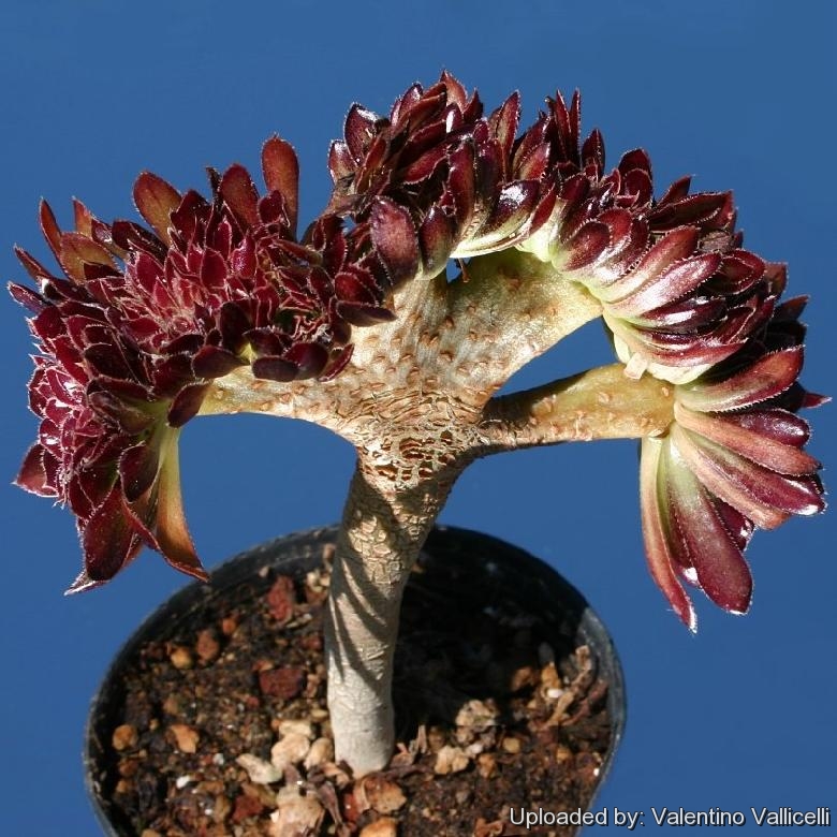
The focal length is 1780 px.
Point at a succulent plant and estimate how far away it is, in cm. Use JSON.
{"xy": [423, 350], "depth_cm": 33.8}
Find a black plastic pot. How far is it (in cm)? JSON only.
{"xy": [307, 557], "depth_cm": 45.9}
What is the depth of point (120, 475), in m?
0.305
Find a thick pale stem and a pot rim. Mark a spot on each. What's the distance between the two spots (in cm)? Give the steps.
Thick pale stem: at (372, 608), depth ≈ 38.5 cm
Pot rim: at (310, 559), depth ≈ 45.9 cm
Gap across the image ≈ 1.9 cm
Depth gap = 45.9 - 38.5 = 7.4 cm
Distance = √(gap across the image² + depth gap²) = √(1.9² + 7.4²) = 7.6 cm
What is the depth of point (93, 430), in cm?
30.8
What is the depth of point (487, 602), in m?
0.457
